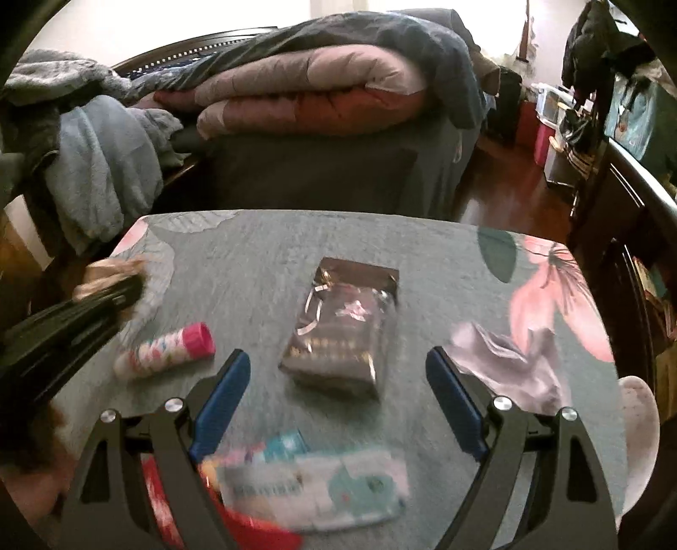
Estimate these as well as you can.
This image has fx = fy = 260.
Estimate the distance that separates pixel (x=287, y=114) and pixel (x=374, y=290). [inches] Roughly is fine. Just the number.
16

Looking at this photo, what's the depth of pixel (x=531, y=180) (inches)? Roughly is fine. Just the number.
54

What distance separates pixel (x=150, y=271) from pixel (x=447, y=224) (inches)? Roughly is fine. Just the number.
12

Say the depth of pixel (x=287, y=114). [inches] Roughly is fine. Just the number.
15

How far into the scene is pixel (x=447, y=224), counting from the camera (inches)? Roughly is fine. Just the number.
9

